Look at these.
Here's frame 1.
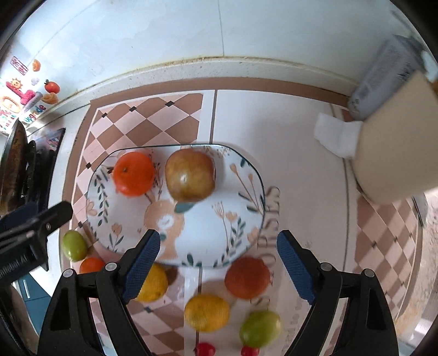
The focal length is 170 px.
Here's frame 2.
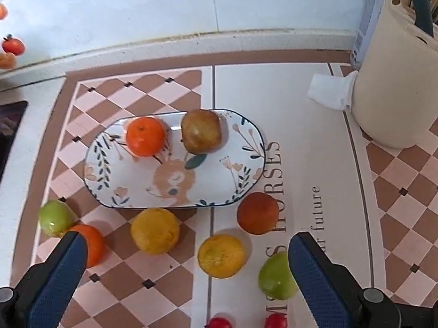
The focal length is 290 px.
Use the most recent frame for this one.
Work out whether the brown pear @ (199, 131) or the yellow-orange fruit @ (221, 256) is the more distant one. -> the brown pear
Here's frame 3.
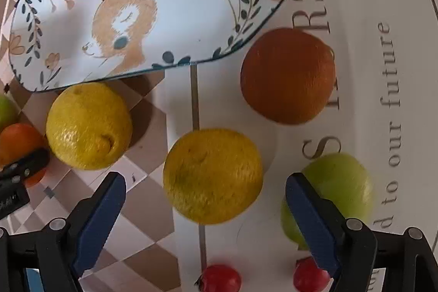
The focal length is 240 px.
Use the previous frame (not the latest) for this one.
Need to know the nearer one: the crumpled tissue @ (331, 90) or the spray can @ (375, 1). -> the spray can
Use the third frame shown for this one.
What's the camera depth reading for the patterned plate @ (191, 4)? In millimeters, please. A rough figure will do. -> 162 millimeters
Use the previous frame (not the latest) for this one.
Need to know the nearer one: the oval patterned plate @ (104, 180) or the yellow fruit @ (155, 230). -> the yellow fruit
